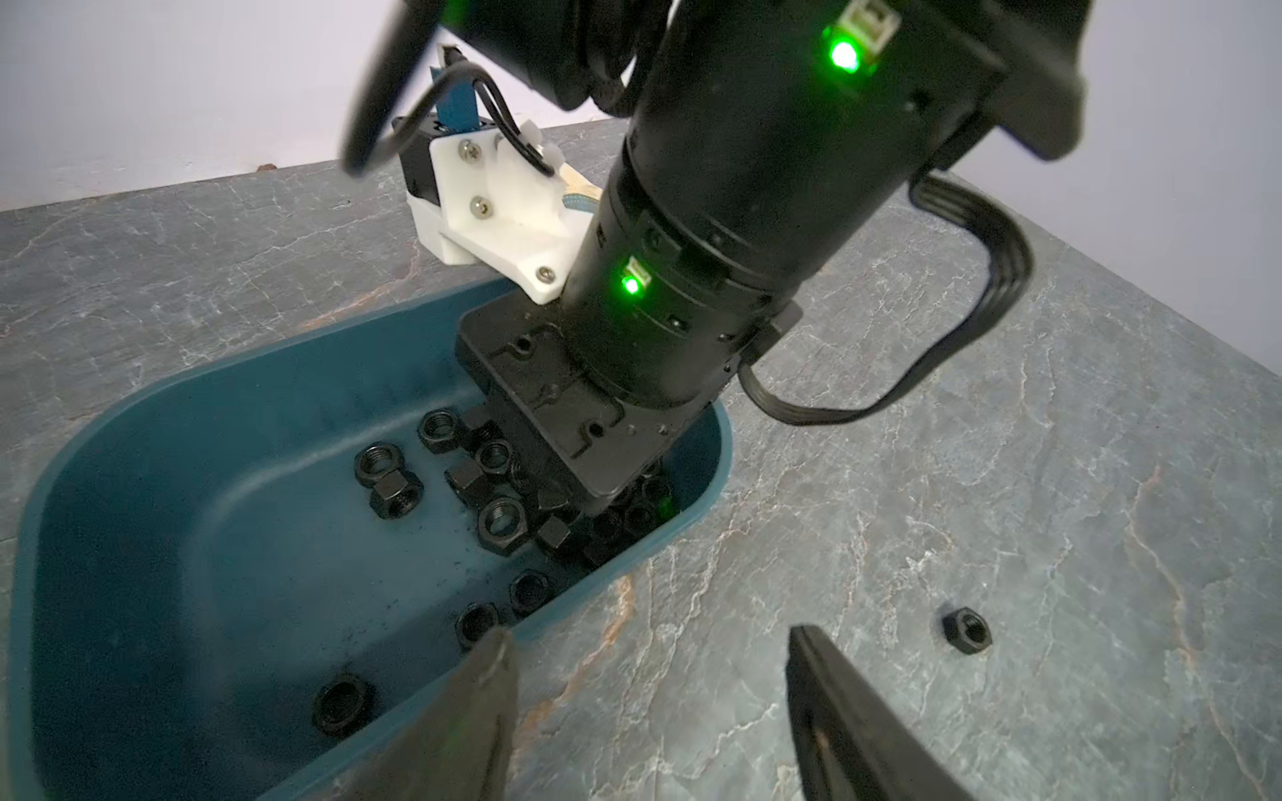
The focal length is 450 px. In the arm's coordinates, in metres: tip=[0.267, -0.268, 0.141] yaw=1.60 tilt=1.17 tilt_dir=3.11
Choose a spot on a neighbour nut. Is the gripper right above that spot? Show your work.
Neighbour nut: pixel (469, 482)
Where the gripper would land: (607, 723)
Offset right in the image ≈ -0.073 m
Offset up in the image ≈ 0.088 m
Image right, in the arm's axes = (cos(yaw), sin(yaw)) = (cos(1.60), sin(1.60)) = (-0.029, 1.000)
Image up, in the arm's axes = (-sin(yaw), cos(yaw)) = (-1.000, -0.029)
Move = offset right × image right + offset up × image up = -0.073 × (-0.029, 1.000) + 0.088 × (-1.000, -0.029) = (-0.086, -0.076) m
Target = tip + move = (0.267, -0.268) + (-0.086, -0.076) = (0.181, -0.344) m
Distance to move = √((-0.086)² + (-0.076)²) = 0.115 m
Lined up (within 0.02 m)? 0.115 ≥ 0.02, so no
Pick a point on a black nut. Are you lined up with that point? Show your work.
Black nut: pixel (398, 490)
Where the gripper would land: (607, 723)
Offset right in the image ≈ -0.107 m
Offset up in the image ≈ 0.083 m
Image right, in the arm's axes = (cos(yaw), sin(yaw)) = (cos(1.60), sin(1.60)) = (-0.029, 1.000)
Image up, in the arm's axes = (-sin(yaw), cos(yaw)) = (-1.000, -0.029)
Move = offset right × image right + offset up × image up = -0.107 × (-0.029, 1.000) + 0.083 × (-1.000, -0.029) = (-0.080, -0.109) m
Target = tip + move = (0.267, -0.268) + (-0.080, -0.109) = (0.187, -0.377) m
Distance to move = √((-0.080)² + (-0.109)²) = 0.135 m
Lined up (within 0.02 m)? 0.135 ≥ 0.02, so no
